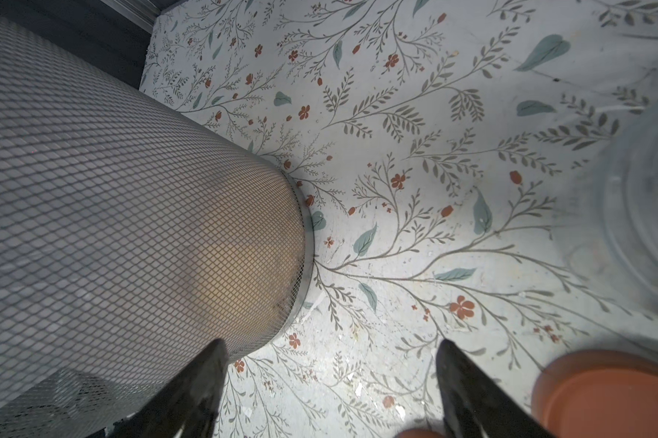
Query: How far ahead, along the approach direction, is the terracotta lid from the gripper fingers, in millimeters? Digits only.
Result: 15
Query: Which way should you move, and how far in each direction, so you point directly at the terracotta lid, in millimeters? Digits only. Use signs: + is right and up.
Result: [140, -49]
